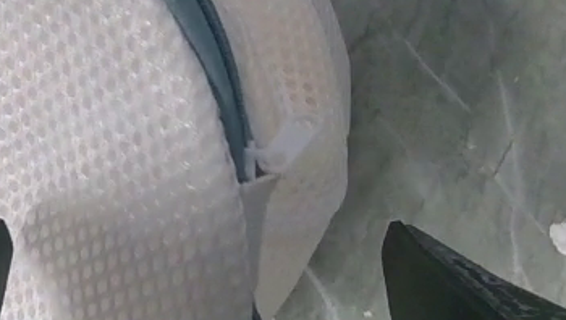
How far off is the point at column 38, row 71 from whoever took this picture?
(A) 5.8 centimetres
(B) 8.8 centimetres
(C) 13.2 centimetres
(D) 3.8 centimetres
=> (C) 13.2 centimetres
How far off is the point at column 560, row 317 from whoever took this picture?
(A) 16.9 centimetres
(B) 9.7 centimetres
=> (B) 9.7 centimetres
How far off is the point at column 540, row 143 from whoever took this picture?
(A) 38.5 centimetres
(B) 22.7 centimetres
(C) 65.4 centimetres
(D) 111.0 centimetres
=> (B) 22.7 centimetres
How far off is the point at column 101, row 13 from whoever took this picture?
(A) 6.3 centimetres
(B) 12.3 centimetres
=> (B) 12.3 centimetres
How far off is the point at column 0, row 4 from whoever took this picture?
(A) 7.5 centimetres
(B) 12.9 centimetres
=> (B) 12.9 centimetres
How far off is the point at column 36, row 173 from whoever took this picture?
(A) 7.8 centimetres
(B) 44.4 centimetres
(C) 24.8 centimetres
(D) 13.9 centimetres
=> (D) 13.9 centimetres
